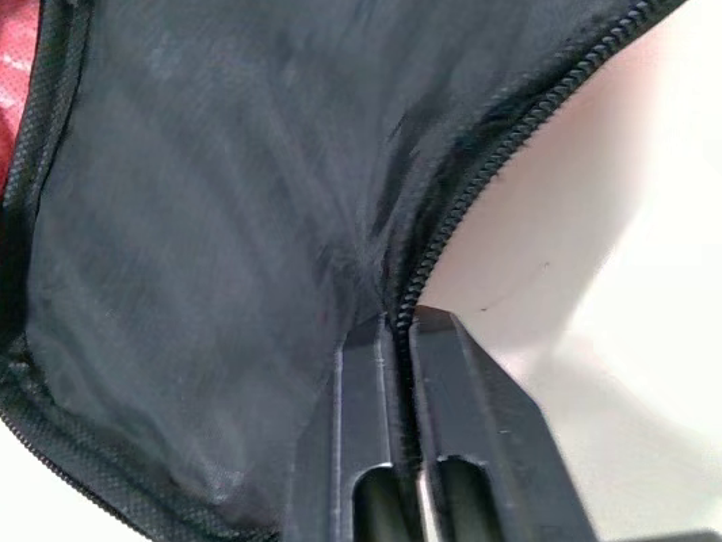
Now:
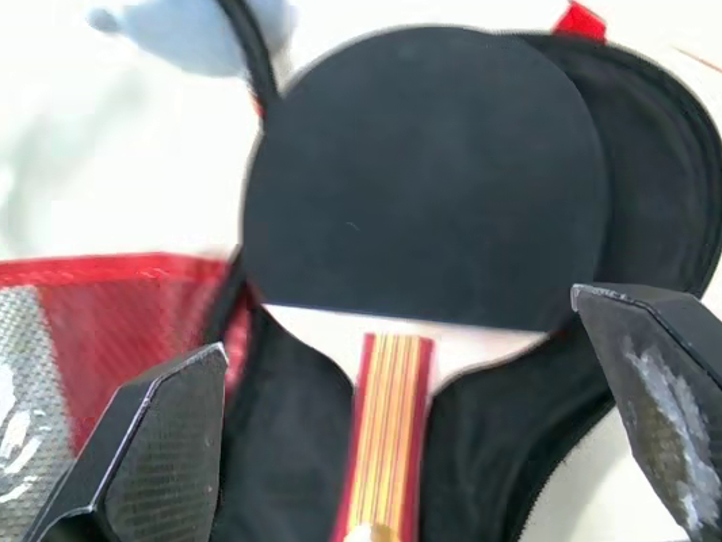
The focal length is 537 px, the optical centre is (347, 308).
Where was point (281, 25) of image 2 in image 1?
out of view
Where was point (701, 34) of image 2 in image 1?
out of view
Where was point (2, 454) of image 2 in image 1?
out of view
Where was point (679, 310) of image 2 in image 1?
on the gripper
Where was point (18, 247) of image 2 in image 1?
out of view
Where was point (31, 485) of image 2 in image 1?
out of view
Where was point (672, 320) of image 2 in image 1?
on the gripper
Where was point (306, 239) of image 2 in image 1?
out of view
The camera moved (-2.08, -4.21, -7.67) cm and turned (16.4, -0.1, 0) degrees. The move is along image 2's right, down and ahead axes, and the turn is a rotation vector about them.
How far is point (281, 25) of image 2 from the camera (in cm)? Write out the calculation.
Same point in image 1: out of view, so can't triangulate
Estimated depth ~ 29.1 cm
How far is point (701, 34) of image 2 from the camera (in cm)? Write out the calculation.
Same point in image 1: out of view, so can't triangulate
Estimated depth ~ 26.5 cm
